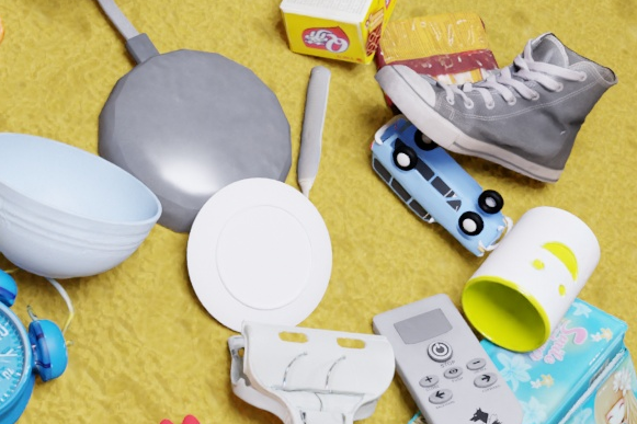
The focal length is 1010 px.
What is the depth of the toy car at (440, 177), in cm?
93.2
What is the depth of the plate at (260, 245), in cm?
85.7
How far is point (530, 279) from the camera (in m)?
0.84
